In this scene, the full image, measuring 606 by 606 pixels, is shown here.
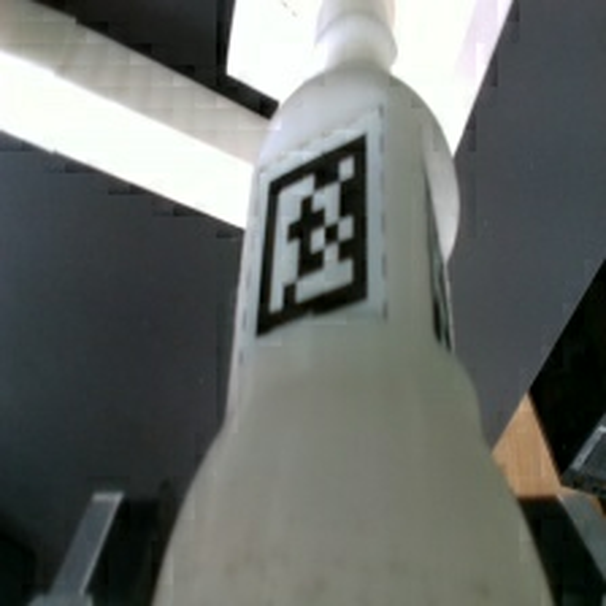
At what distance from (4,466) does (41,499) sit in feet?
0.10

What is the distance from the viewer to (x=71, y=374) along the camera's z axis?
0.887 feet

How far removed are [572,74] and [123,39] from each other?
23.0 centimetres

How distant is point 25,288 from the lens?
0.793ft

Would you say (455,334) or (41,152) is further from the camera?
(455,334)

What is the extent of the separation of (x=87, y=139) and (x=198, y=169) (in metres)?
0.04

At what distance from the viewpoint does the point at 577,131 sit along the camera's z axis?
0.25 metres

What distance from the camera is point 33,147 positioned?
0.695ft

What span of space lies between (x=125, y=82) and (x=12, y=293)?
117mm

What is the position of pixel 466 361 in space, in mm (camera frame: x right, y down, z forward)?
(116, 26, 311)

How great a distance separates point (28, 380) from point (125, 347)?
62 mm

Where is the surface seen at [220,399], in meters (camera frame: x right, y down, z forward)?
(-0.060, 0.039, 0.294)

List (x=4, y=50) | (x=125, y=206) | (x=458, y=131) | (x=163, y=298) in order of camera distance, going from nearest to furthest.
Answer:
(x=4, y=50) < (x=458, y=131) < (x=125, y=206) < (x=163, y=298)

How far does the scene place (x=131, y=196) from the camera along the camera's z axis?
22.8 cm

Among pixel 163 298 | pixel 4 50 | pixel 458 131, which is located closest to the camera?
pixel 4 50

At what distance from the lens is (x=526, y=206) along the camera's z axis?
0.26 m

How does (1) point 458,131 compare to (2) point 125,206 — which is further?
(2) point 125,206

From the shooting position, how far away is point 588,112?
24.2 cm

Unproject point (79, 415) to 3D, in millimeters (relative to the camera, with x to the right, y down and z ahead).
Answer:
(-151, 44, 285)

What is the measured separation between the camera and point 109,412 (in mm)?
286

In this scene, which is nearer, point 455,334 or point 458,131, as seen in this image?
point 458,131

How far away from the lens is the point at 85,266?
241 millimetres

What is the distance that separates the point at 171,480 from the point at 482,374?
9.29 inches
